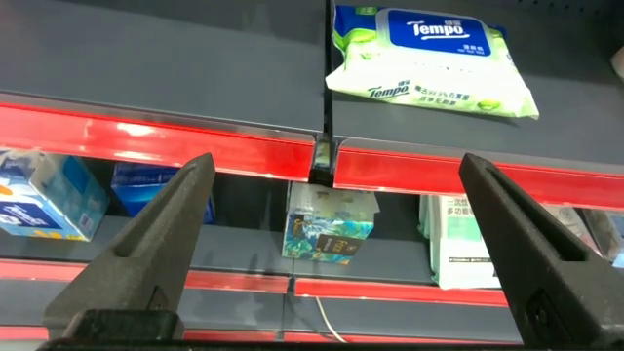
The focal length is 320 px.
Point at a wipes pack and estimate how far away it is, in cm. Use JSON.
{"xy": [427, 58], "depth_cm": 28.5}
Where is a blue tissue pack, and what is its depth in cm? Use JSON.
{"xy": [139, 179], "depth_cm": 49.1}
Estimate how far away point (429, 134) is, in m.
0.30
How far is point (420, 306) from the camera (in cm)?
92.0
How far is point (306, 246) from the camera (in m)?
0.56
